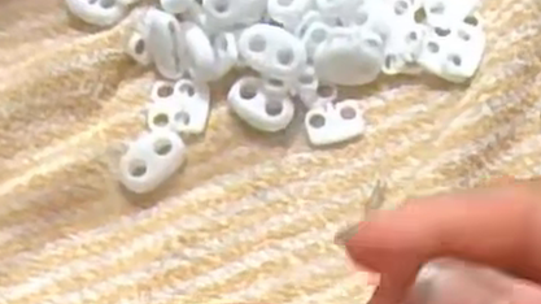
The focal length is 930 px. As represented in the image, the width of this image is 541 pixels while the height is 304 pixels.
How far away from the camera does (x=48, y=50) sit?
321 millimetres

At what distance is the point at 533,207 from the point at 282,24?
0.464 ft

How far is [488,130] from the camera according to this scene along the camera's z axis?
0.288 metres

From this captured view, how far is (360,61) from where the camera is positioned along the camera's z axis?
0.982ft

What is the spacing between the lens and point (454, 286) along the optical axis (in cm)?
17.5

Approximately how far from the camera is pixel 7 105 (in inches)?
12.29

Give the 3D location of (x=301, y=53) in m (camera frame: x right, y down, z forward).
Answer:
(0.010, -0.032, 0.299)

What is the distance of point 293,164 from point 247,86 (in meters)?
0.030

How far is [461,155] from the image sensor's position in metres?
0.286

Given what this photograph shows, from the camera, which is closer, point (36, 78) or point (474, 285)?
point (474, 285)

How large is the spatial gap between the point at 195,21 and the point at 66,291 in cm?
9.5

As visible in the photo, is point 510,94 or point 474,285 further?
point 510,94

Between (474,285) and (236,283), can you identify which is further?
(236,283)

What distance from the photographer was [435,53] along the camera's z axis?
302 millimetres

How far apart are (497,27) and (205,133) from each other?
102mm

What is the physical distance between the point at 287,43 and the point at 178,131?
0.045m

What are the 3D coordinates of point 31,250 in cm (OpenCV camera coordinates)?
(-7.4, 3.0, 29.9)

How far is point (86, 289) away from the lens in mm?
295

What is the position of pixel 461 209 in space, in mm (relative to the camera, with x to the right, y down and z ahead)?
(38, 12, 187)

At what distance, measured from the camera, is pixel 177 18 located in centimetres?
30.5

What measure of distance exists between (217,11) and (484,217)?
0.480 ft
